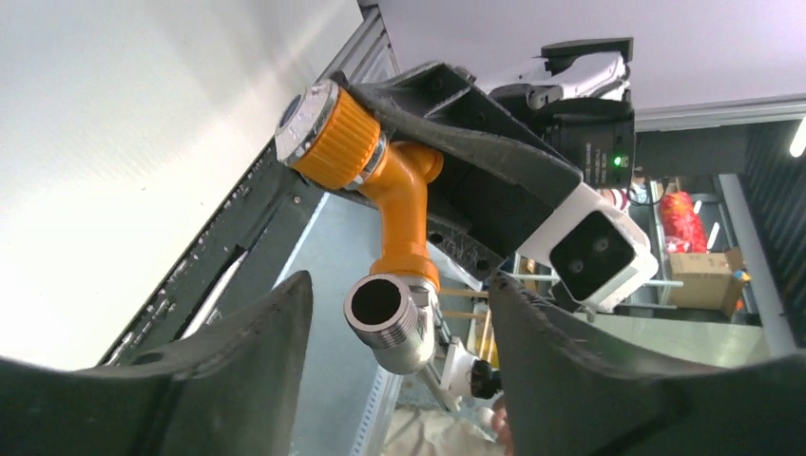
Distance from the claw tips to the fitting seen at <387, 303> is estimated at 0.016 meters.
